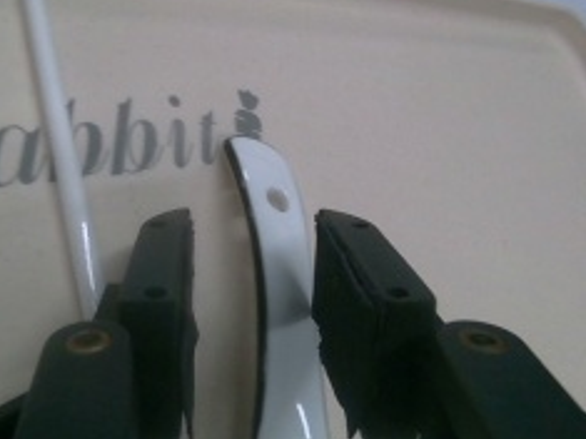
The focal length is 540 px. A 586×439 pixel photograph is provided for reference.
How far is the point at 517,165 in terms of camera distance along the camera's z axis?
9.21 inches

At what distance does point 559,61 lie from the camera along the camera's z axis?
0.30 metres

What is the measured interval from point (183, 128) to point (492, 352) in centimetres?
8.1

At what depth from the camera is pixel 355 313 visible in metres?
0.08

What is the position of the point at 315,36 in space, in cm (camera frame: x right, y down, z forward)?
(0.6, -5.6, 16.7)

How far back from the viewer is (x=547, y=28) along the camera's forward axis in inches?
11.65

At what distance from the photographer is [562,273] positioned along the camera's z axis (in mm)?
234

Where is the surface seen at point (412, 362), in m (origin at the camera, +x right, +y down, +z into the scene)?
(0.016, 0.019, 0.077)

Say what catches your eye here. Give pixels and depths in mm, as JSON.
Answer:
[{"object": "spoon handle", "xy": [275, 285], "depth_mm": 97}]

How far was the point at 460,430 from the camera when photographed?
0.211 ft

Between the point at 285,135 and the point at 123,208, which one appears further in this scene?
the point at 285,135

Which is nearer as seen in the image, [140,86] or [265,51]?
[140,86]

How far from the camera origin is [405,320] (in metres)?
0.07

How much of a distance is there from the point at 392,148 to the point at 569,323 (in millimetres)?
107

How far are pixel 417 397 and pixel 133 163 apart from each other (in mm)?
71

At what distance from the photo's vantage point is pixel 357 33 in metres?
0.18

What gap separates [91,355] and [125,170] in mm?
58

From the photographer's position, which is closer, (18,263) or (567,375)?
(18,263)
